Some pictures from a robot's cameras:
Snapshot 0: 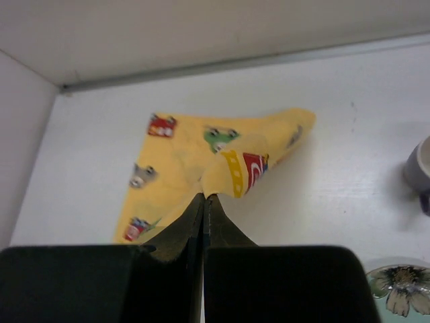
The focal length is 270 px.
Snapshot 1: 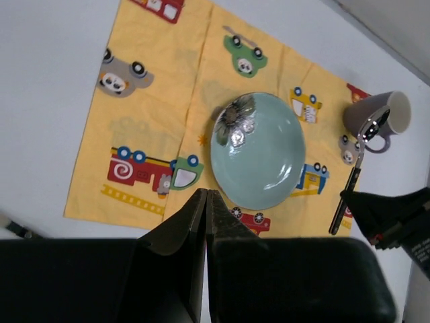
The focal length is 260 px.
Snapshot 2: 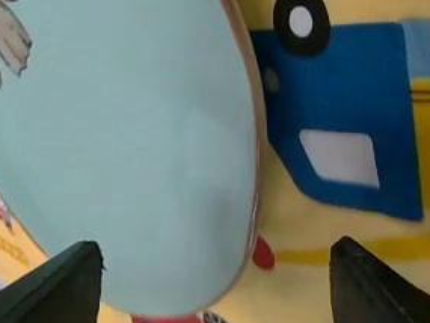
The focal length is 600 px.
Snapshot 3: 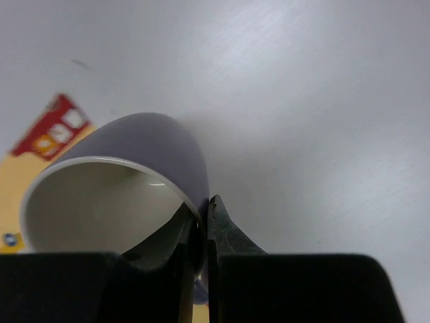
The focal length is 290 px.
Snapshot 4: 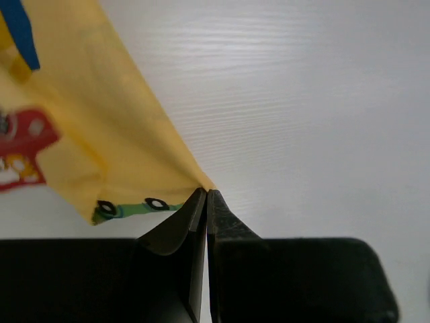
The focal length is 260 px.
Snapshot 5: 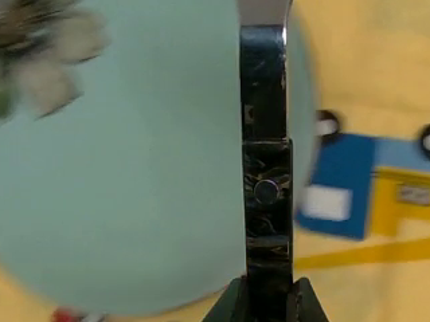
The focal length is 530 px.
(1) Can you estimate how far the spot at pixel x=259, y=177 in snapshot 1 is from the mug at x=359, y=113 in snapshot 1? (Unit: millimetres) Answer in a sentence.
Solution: Measured point to point, the mug at x=359, y=113 in snapshot 1 and the spot at pixel x=259, y=177 in snapshot 1 are 257 mm apart.
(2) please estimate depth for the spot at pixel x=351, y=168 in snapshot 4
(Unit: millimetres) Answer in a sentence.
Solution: Looking through the camera, the spot at pixel x=351, y=168 in snapshot 4 is about 270 mm away.
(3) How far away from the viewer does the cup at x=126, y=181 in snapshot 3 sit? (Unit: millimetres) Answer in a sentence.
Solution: The z-distance from the camera to the cup at x=126, y=181 in snapshot 3 is 185 mm.
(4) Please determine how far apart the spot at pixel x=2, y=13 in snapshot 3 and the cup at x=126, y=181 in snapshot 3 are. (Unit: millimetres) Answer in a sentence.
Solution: The cup at x=126, y=181 in snapshot 3 lies at a distance from the spot at pixel x=2, y=13 in snapshot 3 of about 240 mm.
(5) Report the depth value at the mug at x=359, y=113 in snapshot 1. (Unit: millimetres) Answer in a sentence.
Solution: In camera coordinates, the mug at x=359, y=113 in snapshot 1 has a depth of 526 mm.
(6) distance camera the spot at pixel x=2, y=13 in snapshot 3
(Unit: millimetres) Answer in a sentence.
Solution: The spot at pixel x=2, y=13 in snapshot 3 lies at roughly 280 mm from the camera.
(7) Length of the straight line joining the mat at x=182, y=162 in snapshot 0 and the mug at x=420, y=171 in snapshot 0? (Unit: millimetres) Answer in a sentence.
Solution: The mat at x=182, y=162 in snapshot 0 and the mug at x=420, y=171 in snapshot 0 sit about 425 mm from each other.
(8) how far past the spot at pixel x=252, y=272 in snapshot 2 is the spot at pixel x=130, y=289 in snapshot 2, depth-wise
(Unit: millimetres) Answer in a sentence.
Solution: Relative to the camera, the spot at pixel x=130, y=289 in snapshot 2 is deeper than the spot at pixel x=252, y=272 in snapshot 2 by 34 mm.
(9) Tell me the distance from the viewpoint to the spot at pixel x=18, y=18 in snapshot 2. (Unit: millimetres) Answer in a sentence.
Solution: The spot at pixel x=18, y=18 in snapshot 2 lies at roughly 235 mm from the camera.
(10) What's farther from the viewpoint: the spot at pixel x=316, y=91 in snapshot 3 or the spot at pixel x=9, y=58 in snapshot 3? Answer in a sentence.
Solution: As for the spot at pixel x=316, y=91 in snapshot 3 and the spot at pixel x=9, y=58 in snapshot 3, the farther away is the spot at pixel x=9, y=58 in snapshot 3.
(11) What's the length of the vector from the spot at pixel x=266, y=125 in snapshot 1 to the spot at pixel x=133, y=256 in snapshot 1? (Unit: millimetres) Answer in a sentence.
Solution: The spot at pixel x=266, y=125 in snapshot 1 and the spot at pixel x=133, y=256 in snapshot 1 sit about 449 mm from each other.
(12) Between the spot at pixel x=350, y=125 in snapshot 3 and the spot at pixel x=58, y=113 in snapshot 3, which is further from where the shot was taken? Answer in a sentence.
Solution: Depth comparison of the spot at pixel x=58, y=113 in snapshot 3 and the spot at pixel x=350, y=125 in snapshot 3: the farther is the spot at pixel x=58, y=113 in snapshot 3.
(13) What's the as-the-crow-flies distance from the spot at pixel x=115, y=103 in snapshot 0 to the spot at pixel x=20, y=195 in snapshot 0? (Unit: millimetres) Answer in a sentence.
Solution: The 3D distance between the spot at pixel x=115, y=103 in snapshot 0 and the spot at pixel x=20, y=195 in snapshot 0 comes to 381 mm.
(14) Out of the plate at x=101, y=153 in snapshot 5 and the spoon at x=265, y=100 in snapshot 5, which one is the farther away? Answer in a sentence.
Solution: Given the plate at x=101, y=153 in snapshot 5 and the spoon at x=265, y=100 in snapshot 5, the farther one from the lens is the plate.
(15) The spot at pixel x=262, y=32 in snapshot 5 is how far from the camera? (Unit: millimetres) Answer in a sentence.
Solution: The distance from the camera to the spot at pixel x=262, y=32 in snapshot 5 comes out to 127 mm.
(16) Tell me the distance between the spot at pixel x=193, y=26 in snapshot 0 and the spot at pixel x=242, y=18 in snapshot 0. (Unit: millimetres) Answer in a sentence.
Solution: distance from the spot at pixel x=193, y=26 in snapshot 0 to the spot at pixel x=242, y=18 in snapshot 0 is roughly 102 mm
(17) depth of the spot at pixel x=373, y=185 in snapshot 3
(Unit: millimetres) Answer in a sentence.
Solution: Seen from the camera, the spot at pixel x=373, y=185 in snapshot 3 lies at a depth of 253 mm.
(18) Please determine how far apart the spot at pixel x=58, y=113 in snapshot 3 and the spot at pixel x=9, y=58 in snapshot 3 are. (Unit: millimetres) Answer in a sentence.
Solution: Taking depth into account, the spot at pixel x=58, y=113 in snapshot 3 and the spot at pixel x=9, y=58 in snapshot 3 are 74 mm apart.
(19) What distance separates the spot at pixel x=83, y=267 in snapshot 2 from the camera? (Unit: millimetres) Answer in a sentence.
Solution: From the lens, the spot at pixel x=83, y=267 in snapshot 2 is about 127 mm away.
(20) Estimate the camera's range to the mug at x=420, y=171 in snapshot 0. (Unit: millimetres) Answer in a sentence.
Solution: The photo places the mug at x=420, y=171 in snapshot 0 at a depth of 350 mm.
